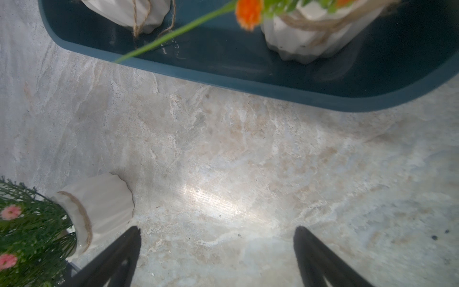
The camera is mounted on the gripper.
In the pointing direction, the distance still to close between the jaws and the loose pot seen at (x=104, y=198) is 10.6 cm.
Relative to the end effector, the loose pot seen at (x=104, y=198) falls on the left.
